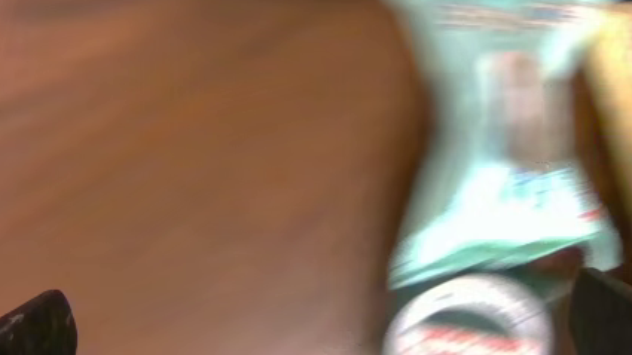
[INFO] point 137,45 distance from lens: 23.1 cm
[INFO] point 503,315 z-depth: 23.0 cm
[INFO] point 216,277 depth (from camera): 23.8 cm
[INFO] line length point 216,277 to point 503,315: 13.7 cm
[INFO] camera range to point 629,164: 22.0 cm
[INFO] depth reading for point 79,63: 23.3 cm
[INFO] distance between point 79,63 and point 564,167: 23.6 cm
